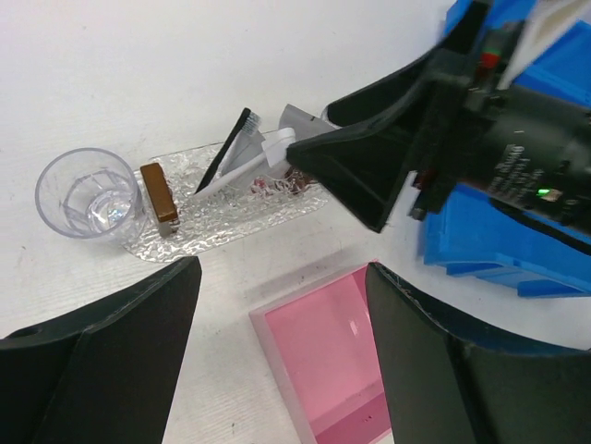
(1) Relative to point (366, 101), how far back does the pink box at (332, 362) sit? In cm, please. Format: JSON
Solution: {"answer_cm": 19.1}
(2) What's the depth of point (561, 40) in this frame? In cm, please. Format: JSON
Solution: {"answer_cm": 62.4}
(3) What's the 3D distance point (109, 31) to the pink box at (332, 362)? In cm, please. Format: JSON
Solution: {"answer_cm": 49.6}
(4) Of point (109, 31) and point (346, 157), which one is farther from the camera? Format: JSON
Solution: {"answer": "point (109, 31)"}
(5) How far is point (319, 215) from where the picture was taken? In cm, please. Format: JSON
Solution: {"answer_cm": 48.7}
